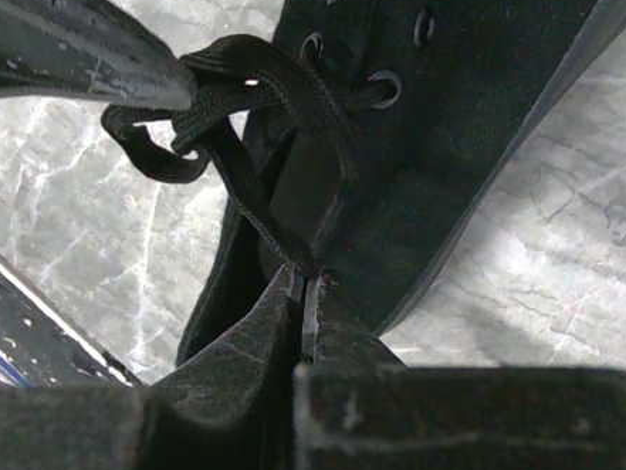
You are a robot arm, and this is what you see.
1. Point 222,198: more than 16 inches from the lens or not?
nope
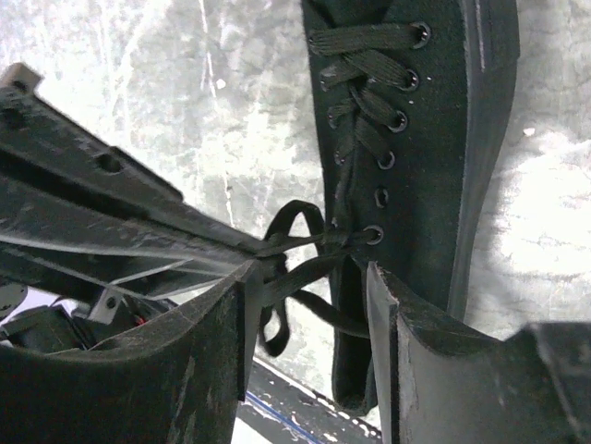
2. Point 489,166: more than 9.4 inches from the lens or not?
nope
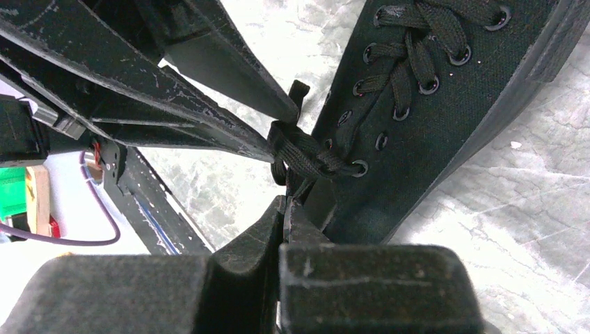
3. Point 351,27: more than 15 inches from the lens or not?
nope
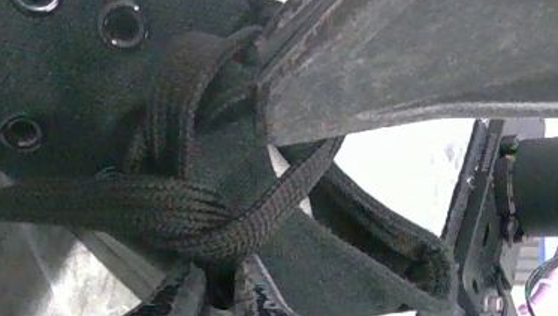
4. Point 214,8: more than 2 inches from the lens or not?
yep
